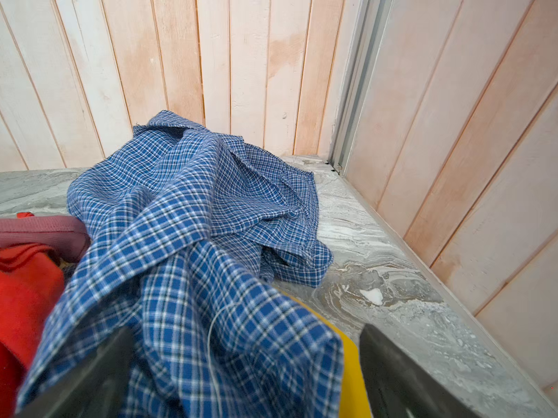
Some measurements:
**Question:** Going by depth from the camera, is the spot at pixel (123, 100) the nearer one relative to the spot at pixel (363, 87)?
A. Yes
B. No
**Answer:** A.

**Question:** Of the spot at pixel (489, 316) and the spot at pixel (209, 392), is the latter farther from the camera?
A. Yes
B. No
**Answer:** B.

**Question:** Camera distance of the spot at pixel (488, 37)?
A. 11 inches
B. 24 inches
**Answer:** A.

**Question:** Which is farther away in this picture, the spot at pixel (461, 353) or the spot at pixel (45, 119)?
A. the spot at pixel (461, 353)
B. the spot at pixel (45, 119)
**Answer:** B.

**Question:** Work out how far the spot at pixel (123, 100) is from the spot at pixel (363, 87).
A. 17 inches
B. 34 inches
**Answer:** A.

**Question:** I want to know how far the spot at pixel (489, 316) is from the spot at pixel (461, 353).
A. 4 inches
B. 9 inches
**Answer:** A.

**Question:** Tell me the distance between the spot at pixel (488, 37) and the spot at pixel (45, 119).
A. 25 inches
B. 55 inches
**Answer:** A.

